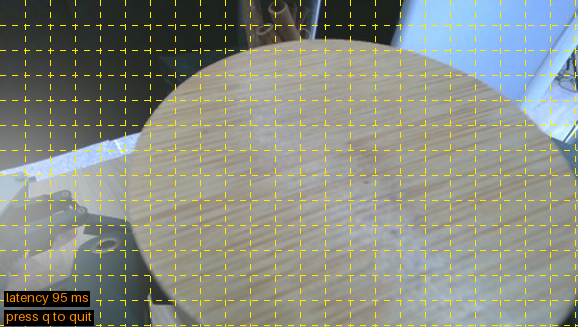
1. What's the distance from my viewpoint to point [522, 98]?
1.45 m
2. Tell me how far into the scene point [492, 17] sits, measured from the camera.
1.36 m
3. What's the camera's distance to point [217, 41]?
1.30 m
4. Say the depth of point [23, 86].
0.95 m
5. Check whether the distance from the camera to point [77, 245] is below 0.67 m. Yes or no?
Yes
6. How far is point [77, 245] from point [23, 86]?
0.92 m
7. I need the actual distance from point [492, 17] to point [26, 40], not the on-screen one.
1.82 m
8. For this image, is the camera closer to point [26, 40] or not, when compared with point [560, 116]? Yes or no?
Yes
